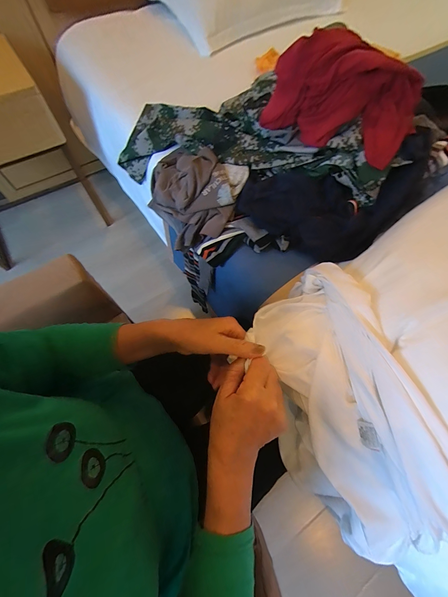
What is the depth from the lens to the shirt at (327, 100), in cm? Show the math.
Opposite edges: (275, 69), (414, 115)
Actual span parallel to the image plane ~ 27.4 cm
Apparent span = sqrt((414 - 275)**2 + (115 - 69)**2) = 146 px
Focal length ~ 250 px
Distance = focal length * actual span / apparent span = 250 * 27.4 / 146 = 46.9 cm
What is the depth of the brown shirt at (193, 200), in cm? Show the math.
Opposite edges: (184, 151), (184, 252)
Actual span parallel to the image plane ~ 25.6 cm
Apparent span = 252 - 151 = 101 px
Distance = focal length * actual span / apparent span = 250 * 25.6 / 101 = 63.4 cm
